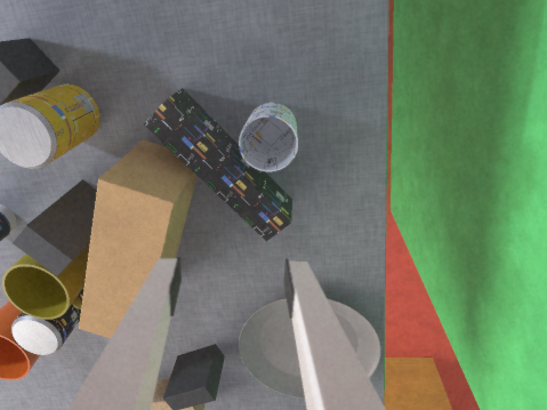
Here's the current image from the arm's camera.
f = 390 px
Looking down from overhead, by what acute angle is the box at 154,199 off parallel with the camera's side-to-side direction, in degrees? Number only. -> 72
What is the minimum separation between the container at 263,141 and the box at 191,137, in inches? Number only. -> 0.6
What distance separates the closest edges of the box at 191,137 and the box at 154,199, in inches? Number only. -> 0.3
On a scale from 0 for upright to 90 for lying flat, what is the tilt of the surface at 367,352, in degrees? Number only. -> 66
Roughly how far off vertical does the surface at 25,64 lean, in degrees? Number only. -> 0
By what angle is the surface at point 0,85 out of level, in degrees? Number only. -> 0
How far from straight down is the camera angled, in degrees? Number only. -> 28
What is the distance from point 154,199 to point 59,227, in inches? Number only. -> 5.9
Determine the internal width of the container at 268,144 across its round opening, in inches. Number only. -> 2.4
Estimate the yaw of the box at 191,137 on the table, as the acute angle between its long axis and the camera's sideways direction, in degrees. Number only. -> 47
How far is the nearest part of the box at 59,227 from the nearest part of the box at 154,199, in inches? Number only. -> 0.7
